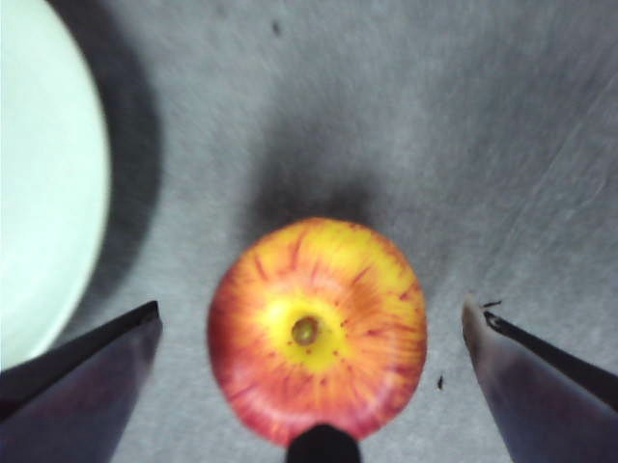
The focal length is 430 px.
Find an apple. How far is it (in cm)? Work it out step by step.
Pixel: (317, 329)
Opposite edges: (208, 340), (425, 320)
Apparent size = √((425 - 208)² + (340 - 320)²) = 218 px
Physical size ≈ 6.4 cm
Distance from the camera = focal length · physical size / apparent size = 430 · 6.4 / 218 = 12.6 cm
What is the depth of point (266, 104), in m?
0.186
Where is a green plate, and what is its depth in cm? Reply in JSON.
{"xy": [43, 212], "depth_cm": 18.1}
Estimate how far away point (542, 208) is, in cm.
18.4
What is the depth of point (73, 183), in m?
0.177
